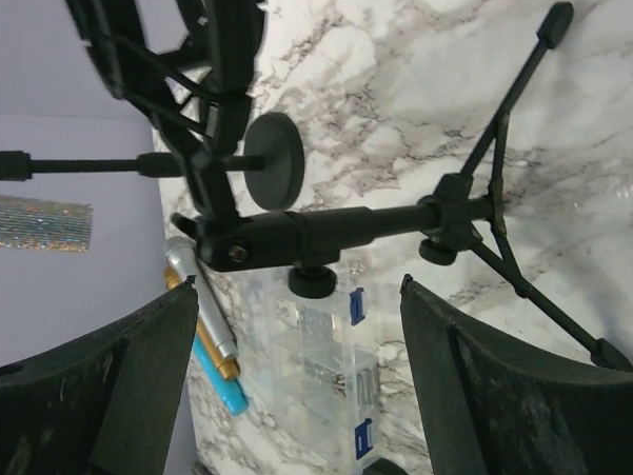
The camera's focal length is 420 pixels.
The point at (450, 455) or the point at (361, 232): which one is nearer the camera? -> The point at (450, 455).
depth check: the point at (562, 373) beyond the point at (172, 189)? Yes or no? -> No.
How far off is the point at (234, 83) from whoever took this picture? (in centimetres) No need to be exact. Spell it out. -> Ten centimetres.
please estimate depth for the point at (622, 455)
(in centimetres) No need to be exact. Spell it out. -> Five centimetres.
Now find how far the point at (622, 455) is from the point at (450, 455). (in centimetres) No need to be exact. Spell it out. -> Six centimetres.
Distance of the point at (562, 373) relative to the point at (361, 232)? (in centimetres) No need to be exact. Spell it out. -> Twelve centimetres.
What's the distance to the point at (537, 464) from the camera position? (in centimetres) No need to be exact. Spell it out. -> Six centimetres.
